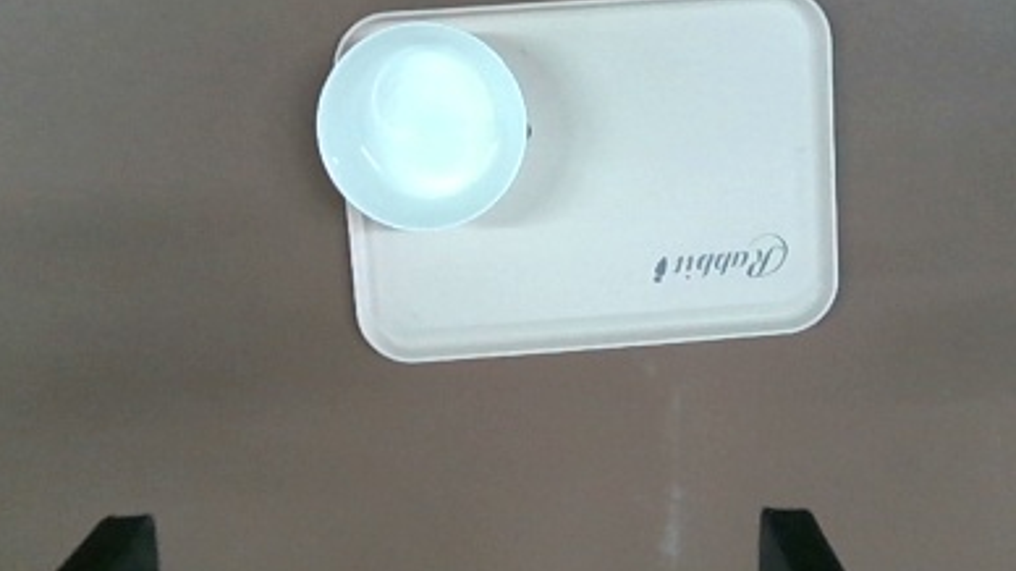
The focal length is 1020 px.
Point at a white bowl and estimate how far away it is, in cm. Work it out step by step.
Position in the image: (422, 129)
Edges: (318, 125), (525, 125)
Apparent span = 525 - 318 = 207 px
True span: about 11.9 cm
Distance = focal length * true span / apparent span = 1020 * 11.9 / 207 = 58.6 cm
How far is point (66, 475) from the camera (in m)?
0.65
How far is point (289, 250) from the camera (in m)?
0.64
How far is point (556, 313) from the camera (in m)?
0.65
